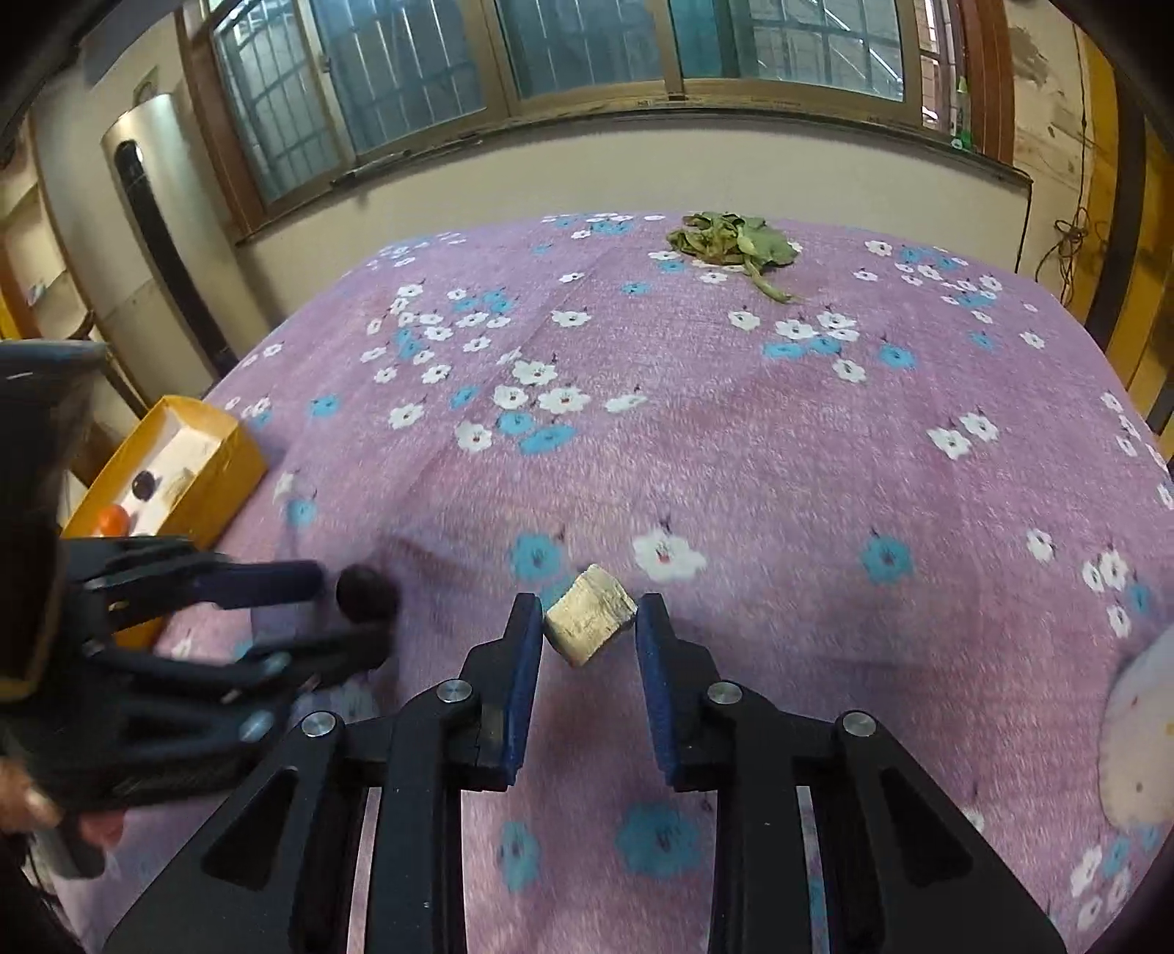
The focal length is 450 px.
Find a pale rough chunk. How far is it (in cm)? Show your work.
Location: (593, 610)
Opposite edges: (555, 648), (619, 583)
Apparent size = √((619 - 555)² + (648 - 583)²) = 91 px
True size ≈ 2.4 cm
Distance = focal length · true size / apparent size = 450 · 2.4 / 91 = 11.9 cm
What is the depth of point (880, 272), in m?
0.288
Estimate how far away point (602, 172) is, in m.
0.906
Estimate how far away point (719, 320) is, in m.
0.262
